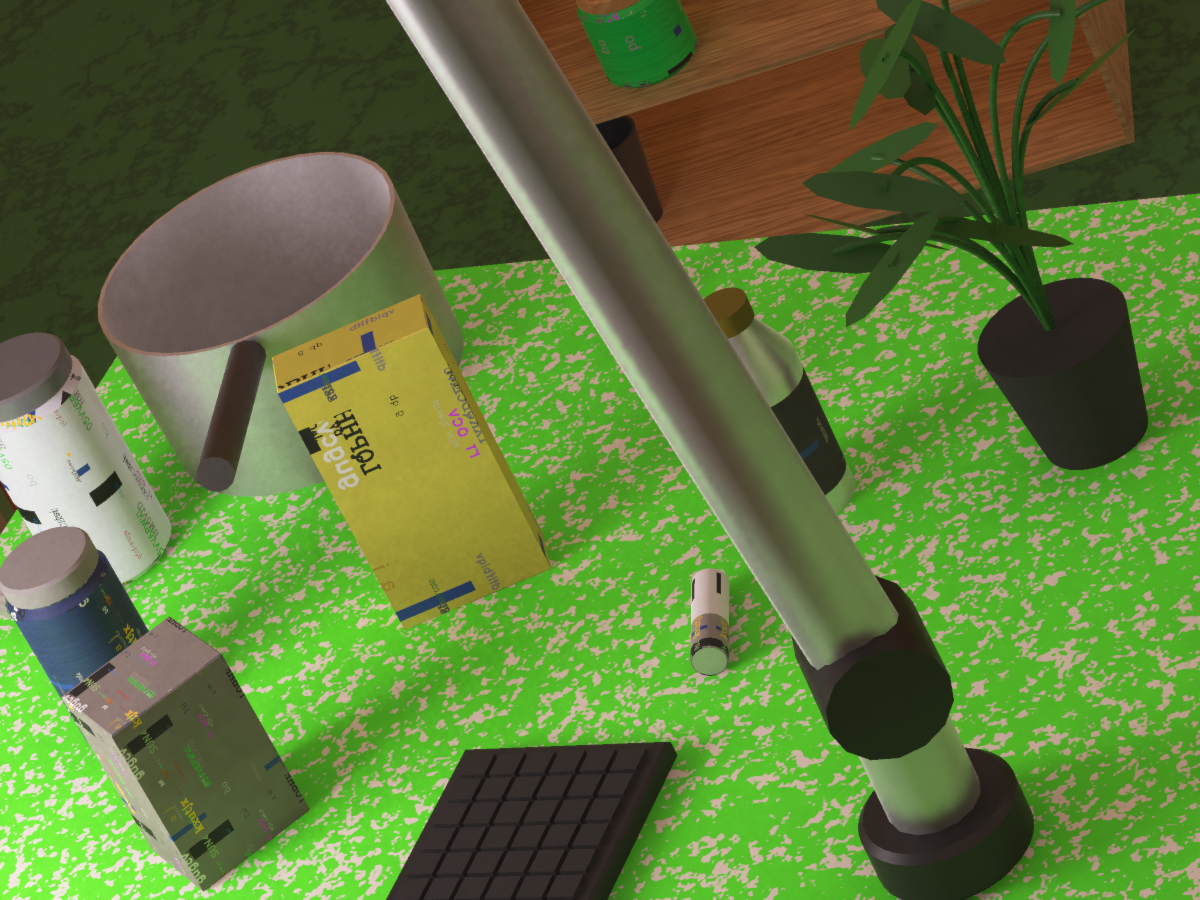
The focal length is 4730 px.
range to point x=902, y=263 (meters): 2.43
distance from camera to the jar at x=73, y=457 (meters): 2.82
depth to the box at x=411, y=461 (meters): 2.67
